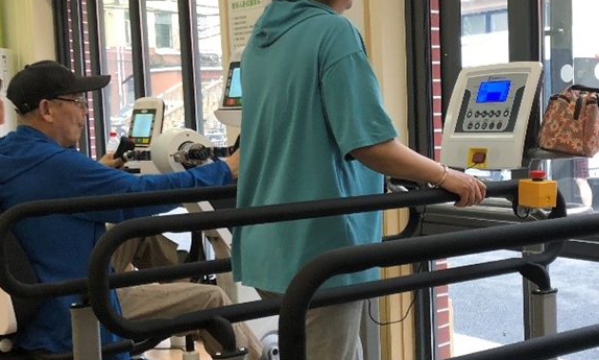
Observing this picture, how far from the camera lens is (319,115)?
6.94 ft

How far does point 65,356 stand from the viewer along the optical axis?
2997mm

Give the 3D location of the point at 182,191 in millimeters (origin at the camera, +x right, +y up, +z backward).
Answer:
(-305, -30, -2542)

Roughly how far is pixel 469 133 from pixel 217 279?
1620 millimetres

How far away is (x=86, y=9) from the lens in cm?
738

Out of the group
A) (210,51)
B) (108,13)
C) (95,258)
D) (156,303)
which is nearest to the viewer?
(95,258)

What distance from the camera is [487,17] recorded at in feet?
12.7

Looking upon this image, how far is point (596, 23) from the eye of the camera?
347 cm

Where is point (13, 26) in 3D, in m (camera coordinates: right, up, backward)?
(-2.30, 1.24, -7.98)

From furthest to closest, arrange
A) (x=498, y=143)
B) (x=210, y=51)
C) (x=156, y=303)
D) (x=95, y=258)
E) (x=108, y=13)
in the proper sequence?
(x=108, y=13), (x=210, y=51), (x=156, y=303), (x=498, y=143), (x=95, y=258)

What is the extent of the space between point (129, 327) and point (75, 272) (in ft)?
3.45

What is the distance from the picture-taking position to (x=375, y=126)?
81.2 inches

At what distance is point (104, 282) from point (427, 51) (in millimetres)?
2349

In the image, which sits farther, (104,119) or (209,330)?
(104,119)

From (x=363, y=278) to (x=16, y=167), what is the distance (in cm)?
136

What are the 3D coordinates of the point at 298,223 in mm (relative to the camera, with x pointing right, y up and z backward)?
(0, -100, -2176)

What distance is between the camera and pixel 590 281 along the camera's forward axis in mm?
3777

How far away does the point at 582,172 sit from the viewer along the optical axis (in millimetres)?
3555

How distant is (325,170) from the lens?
2.15m

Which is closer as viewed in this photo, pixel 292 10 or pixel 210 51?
pixel 292 10

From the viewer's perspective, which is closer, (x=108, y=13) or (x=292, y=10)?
(x=292, y=10)

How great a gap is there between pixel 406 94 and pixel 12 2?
488 cm

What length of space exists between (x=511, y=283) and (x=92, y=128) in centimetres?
404
